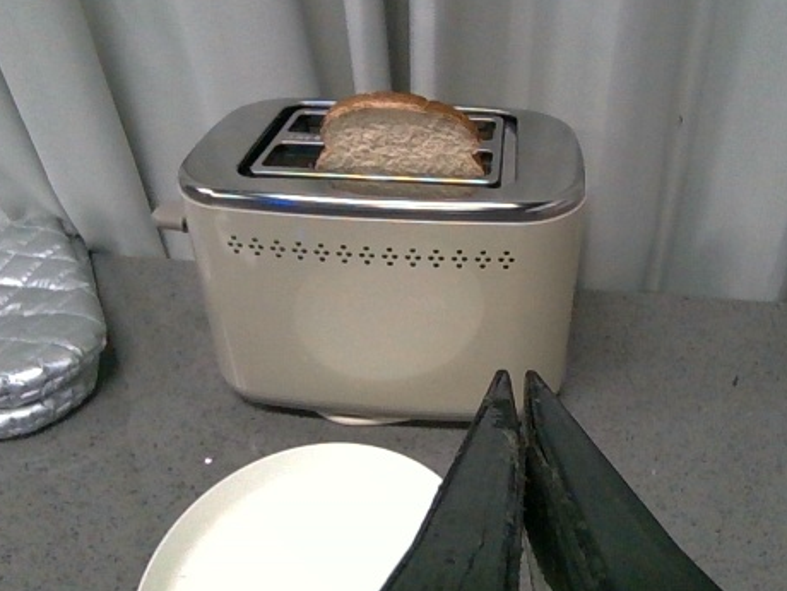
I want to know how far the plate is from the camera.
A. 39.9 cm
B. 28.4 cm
A

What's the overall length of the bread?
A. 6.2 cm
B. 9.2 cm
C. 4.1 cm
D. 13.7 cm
B

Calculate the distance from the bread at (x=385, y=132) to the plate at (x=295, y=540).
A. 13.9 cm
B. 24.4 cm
B

